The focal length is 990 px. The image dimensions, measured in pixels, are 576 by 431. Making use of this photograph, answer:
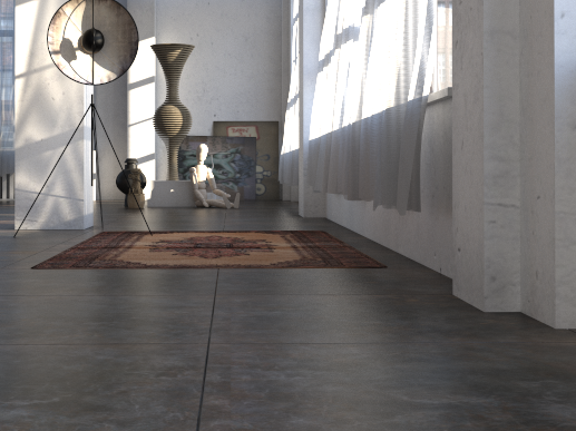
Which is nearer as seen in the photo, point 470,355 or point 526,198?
point 470,355

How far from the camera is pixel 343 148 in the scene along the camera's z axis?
670cm

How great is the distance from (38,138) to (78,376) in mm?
6259

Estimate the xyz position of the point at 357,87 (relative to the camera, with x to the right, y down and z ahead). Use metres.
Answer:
(0.43, -0.81, 6.18)

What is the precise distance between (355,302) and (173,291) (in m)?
0.79

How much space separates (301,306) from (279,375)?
1.21 metres

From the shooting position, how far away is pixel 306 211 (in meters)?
10.5

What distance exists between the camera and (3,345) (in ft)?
9.05

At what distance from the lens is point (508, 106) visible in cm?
345

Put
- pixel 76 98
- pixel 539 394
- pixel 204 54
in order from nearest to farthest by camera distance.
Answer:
pixel 539 394 < pixel 76 98 < pixel 204 54

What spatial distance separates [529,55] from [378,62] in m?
2.09

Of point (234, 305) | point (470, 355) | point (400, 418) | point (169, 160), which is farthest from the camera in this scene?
point (169, 160)

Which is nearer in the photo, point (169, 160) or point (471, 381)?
point (471, 381)

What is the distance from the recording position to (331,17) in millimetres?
9325

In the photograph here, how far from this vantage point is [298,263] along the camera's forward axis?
5209 millimetres

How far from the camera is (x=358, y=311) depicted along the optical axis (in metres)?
3.48

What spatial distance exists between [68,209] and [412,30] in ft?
14.5

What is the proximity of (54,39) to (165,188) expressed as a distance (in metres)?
6.16

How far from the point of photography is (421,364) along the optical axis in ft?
8.29

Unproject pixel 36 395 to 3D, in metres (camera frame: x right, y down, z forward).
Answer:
(-0.55, 0.39, 2.15)

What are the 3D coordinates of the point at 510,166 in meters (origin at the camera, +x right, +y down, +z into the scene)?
(0.77, -0.17, 3.46)

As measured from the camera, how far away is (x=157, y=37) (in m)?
17.1

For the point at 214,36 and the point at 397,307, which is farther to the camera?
the point at 214,36
